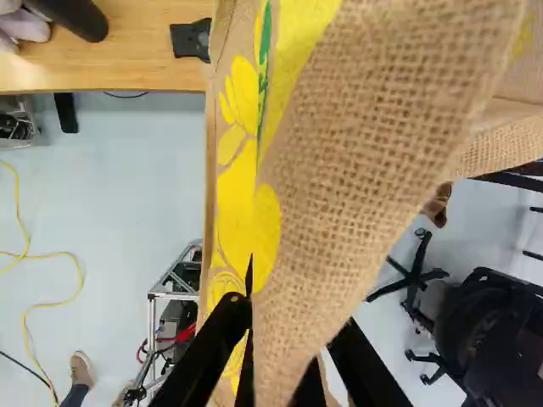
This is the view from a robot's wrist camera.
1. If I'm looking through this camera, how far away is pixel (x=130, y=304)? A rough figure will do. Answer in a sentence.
The z-distance from the camera to pixel (x=130, y=304) is 1.3 m.
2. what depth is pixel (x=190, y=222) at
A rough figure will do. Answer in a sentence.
From where the picture was taken, pixel (x=190, y=222) is about 1.2 m away.
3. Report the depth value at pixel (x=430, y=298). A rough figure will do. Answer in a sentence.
The picture puts pixel (x=430, y=298) at a depth of 1.2 m.
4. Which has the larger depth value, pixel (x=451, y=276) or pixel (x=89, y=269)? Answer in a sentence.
Comparing pixel (x=451, y=276) with pixel (x=89, y=269), the object at greater depth is pixel (x=451, y=276).
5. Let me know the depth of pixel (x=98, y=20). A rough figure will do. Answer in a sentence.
Seen from the camera, pixel (x=98, y=20) lies at a depth of 0.4 m.
